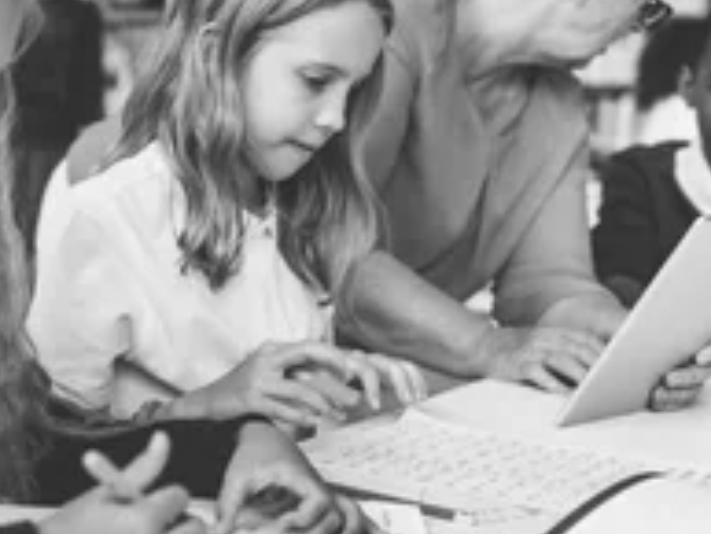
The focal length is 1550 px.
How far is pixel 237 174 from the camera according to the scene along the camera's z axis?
1478 mm

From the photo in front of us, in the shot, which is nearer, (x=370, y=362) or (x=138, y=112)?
(x=370, y=362)

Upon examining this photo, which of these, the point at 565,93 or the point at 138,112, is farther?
the point at 565,93

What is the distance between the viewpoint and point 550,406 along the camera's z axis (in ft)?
4.81

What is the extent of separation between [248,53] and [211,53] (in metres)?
0.03

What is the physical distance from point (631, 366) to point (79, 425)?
0.48 m

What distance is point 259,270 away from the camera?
1.52m

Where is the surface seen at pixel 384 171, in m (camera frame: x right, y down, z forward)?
(0.03, -0.11, 1.81)

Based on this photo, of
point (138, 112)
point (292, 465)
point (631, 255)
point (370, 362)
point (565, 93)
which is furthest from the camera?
point (631, 255)

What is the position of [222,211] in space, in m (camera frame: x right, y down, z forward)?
(-0.12, -0.05, 1.45)

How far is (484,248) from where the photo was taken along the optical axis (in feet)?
6.45

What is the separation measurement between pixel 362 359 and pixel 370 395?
3 centimetres

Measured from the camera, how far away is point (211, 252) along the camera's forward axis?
1447 millimetres

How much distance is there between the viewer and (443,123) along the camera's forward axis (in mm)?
1848

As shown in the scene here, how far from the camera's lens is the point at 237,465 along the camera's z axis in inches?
41.1

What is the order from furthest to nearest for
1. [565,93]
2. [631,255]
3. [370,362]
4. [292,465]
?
[631,255]
[565,93]
[370,362]
[292,465]

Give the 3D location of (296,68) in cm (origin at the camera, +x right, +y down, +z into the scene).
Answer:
(-5, -18, 142)

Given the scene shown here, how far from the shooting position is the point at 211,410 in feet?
4.15

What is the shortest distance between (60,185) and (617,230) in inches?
43.6

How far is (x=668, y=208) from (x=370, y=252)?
0.83 metres

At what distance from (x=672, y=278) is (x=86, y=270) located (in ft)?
1.71

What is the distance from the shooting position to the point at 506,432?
4.40 ft

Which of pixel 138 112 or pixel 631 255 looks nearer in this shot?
pixel 138 112
